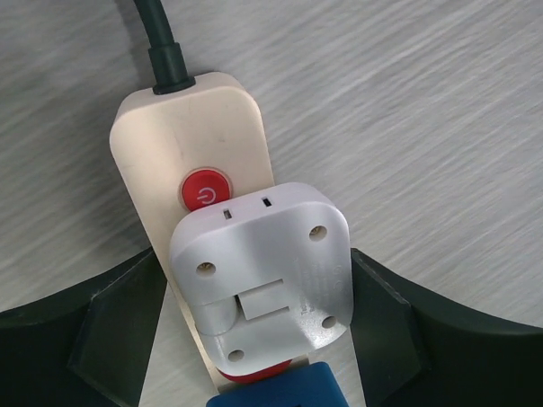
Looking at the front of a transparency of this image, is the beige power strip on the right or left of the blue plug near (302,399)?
left
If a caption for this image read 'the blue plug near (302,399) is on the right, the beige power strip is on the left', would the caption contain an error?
no
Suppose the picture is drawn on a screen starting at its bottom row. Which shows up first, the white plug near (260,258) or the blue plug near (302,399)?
the blue plug
